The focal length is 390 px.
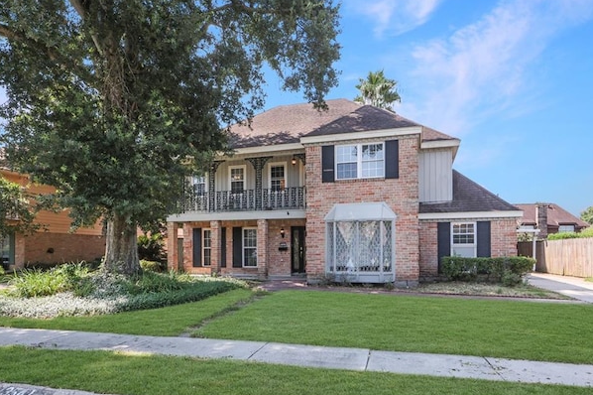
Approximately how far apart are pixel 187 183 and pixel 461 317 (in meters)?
9.74

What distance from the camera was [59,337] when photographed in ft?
22.9

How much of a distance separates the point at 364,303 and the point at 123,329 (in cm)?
587

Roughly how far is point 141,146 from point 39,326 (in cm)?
493

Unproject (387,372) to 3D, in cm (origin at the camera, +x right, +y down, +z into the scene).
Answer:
(115, 223, 496)

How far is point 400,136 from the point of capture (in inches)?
573

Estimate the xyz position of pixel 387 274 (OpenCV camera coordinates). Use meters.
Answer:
(3.33, 2.82, 14.36)

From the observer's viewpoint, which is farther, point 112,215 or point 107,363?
point 112,215

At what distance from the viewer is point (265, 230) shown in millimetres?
17161

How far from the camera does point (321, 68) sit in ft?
44.9

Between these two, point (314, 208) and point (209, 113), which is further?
point (314, 208)

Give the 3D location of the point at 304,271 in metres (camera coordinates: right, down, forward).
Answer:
(0.39, 3.45, 18.16)

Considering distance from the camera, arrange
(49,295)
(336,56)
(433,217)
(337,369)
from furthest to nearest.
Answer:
1. (433,217)
2. (336,56)
3. (49,295)
4. (337,369)

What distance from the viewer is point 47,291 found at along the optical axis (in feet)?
35.5

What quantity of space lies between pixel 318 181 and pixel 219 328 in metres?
8.93

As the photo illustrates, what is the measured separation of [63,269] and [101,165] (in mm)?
4242

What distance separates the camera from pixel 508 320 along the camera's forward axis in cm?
821

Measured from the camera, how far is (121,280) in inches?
443

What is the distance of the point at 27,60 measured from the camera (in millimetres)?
11740

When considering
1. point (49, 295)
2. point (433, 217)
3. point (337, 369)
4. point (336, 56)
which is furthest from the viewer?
point (433, 217)

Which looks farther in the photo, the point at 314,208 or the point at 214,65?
the point at 314,208

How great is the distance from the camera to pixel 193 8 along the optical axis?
10934mm

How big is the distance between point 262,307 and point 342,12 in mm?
9900
